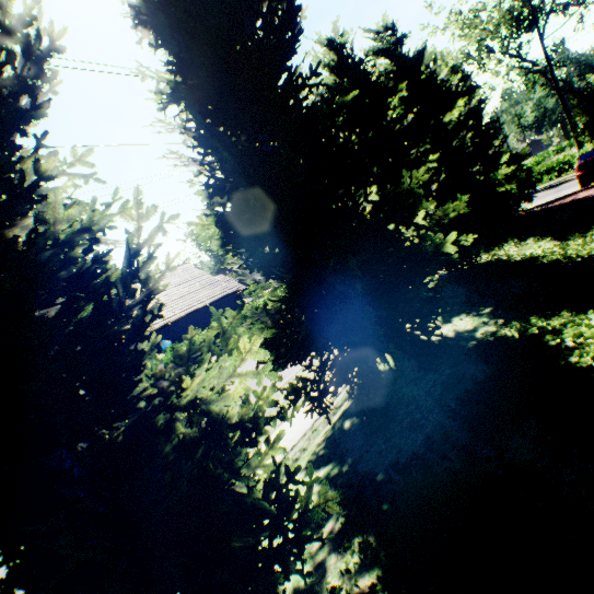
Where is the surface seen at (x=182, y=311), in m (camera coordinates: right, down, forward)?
(-9.01, 1.06, 27.55)

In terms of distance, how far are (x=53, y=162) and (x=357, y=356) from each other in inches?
236

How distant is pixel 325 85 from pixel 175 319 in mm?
23085

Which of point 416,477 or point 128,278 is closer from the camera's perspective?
point 128,278

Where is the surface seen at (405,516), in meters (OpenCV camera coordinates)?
(1.31, 2.65, 4.35)

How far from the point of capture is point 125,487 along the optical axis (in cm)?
324

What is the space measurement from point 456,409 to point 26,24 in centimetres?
738

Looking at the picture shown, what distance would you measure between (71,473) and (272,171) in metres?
5.43

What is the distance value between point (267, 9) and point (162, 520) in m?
7.91

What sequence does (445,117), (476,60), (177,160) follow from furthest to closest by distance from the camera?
(476,60) → (445,117) → (177,160)

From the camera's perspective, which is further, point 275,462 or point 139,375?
point 139,375

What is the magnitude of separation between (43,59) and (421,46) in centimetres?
1572

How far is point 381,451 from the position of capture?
5.90 meters

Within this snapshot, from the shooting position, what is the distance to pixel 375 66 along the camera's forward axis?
1051cm

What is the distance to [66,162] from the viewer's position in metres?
3.89

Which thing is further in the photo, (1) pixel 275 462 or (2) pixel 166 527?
(1) pixel 275 462

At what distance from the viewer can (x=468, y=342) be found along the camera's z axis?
7320 mm

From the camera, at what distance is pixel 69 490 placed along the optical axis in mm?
3722

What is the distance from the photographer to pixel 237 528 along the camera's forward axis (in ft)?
9.58

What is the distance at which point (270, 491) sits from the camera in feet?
13.0

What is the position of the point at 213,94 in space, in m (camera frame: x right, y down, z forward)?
(-1.54, -3.77, 6.35)

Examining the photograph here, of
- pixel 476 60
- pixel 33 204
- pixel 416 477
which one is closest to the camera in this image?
pixel 33 204

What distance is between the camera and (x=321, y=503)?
12.2 ft
